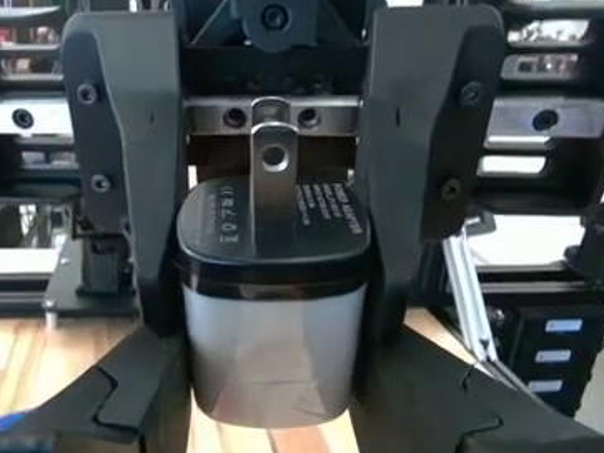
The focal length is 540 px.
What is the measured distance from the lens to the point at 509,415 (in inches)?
2.63

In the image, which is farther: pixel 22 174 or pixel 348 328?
pixel 22 174

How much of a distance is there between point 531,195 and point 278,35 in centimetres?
8.6

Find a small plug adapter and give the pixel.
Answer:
[272,295]

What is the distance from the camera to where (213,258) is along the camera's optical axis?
0.250 feet

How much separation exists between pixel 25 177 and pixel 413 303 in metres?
0.555

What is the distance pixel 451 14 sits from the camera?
0.421ft

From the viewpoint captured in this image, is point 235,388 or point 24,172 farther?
point 24,172

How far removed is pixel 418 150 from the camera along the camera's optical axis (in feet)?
0.352

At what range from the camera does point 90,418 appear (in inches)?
2.30

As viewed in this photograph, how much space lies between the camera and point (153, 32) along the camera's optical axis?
12.2cm

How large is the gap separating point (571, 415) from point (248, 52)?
754 millimetres

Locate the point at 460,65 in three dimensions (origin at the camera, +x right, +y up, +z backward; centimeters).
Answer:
(3.5, 3.6, -13.1)

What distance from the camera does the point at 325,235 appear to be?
0.084 meters

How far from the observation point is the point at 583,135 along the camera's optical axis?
158mm

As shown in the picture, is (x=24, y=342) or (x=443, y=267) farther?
(x=443, y=267)

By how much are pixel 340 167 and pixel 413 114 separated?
0.158ft

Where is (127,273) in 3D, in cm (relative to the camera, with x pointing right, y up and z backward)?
(-18.8, -5.1, -56.0)
